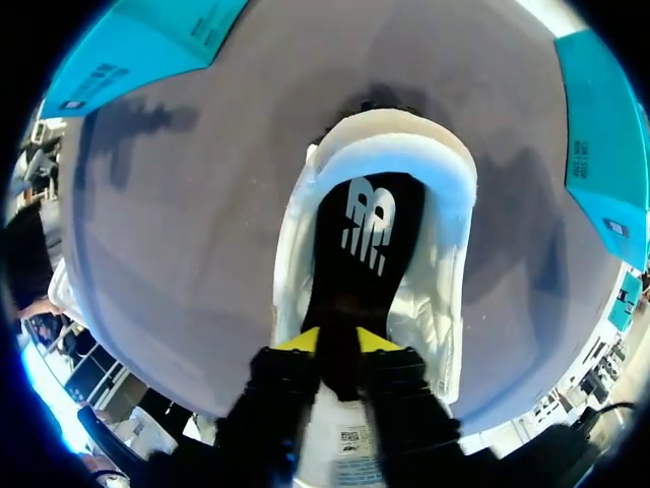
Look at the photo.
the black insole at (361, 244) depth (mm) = 128
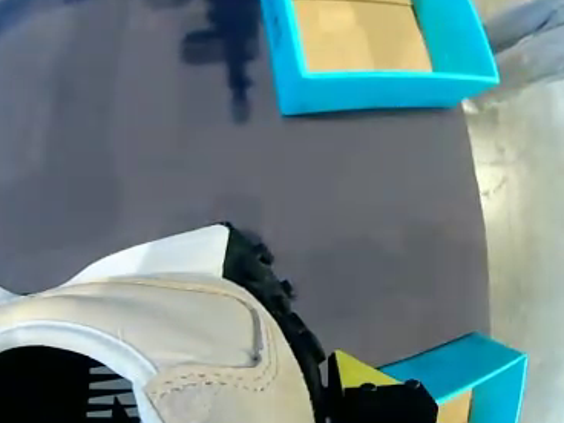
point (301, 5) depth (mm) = 462
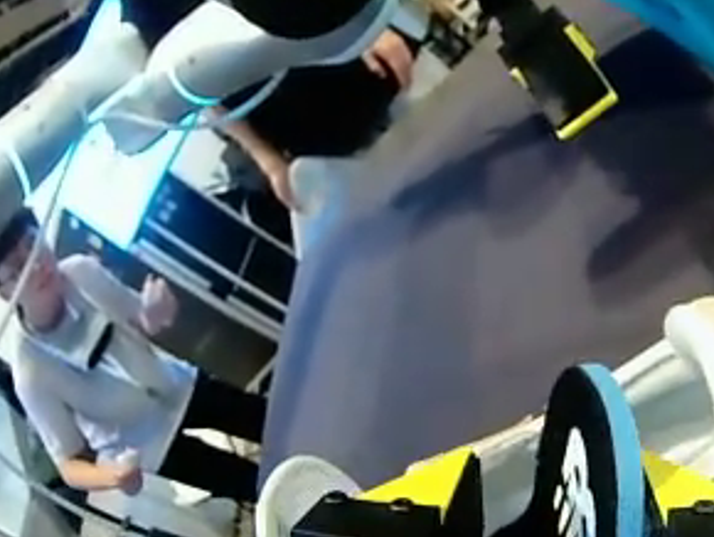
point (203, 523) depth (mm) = 2597
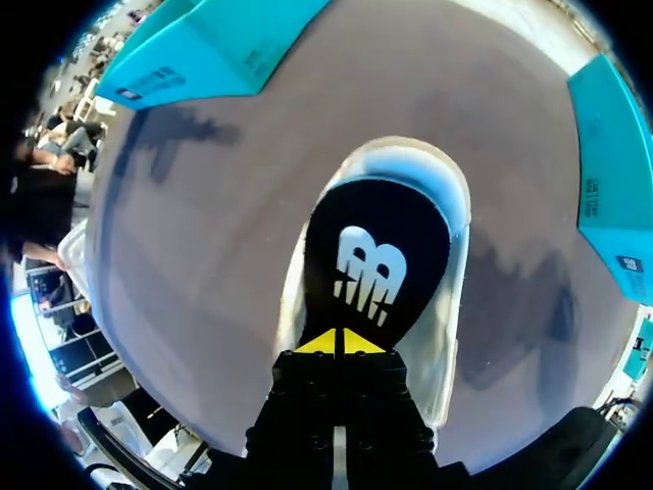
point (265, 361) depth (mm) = 203
